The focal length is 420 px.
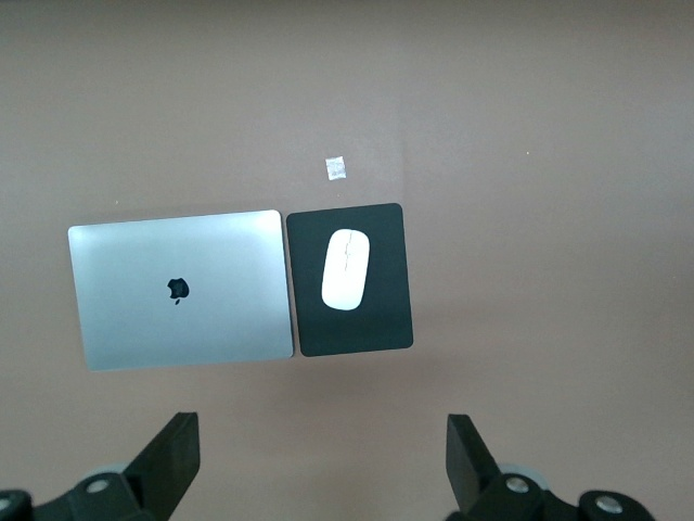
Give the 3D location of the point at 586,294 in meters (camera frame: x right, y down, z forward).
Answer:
(0.334, 0.042, 0.591)

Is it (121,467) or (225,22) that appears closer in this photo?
(225,22)

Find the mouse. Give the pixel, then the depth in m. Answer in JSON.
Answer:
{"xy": [347, 270], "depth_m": 0.587}

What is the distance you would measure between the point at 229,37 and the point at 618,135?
543 millimetres

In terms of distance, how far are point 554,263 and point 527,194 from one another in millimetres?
104

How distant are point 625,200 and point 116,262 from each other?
2.346 ft

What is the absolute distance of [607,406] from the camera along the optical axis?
60.8cm

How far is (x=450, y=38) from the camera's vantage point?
1.824ft

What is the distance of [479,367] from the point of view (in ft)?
1.98

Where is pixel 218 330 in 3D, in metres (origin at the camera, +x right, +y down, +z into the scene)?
(-0.187, 0.093, 0.596)

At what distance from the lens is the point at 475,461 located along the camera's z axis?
0.12 meters

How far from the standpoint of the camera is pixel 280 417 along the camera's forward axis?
61.7 cm

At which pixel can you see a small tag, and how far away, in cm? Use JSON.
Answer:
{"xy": [337, 167], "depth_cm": 57.7}

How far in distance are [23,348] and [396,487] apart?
0.59 m

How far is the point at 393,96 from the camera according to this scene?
1.855 feet

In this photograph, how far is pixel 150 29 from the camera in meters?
0.56

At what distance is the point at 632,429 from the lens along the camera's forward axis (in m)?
0.61
